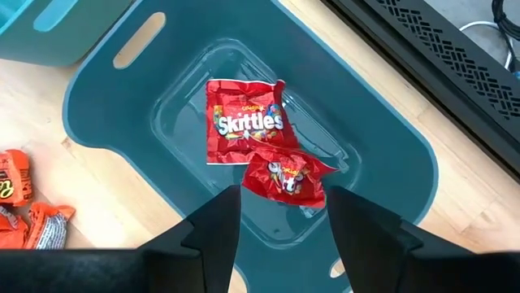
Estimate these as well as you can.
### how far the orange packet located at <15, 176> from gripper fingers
Around 258 millimeters.

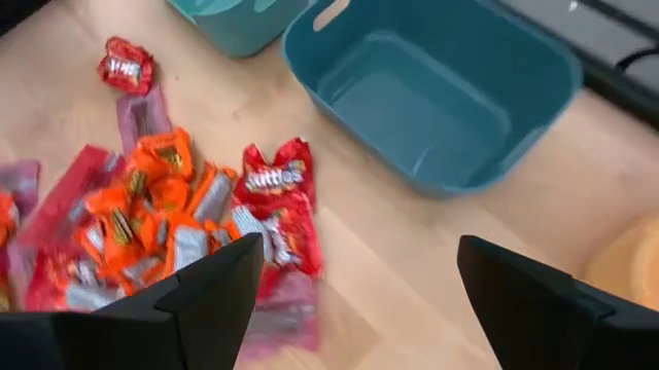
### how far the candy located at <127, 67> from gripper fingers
Around 374 millimeters.

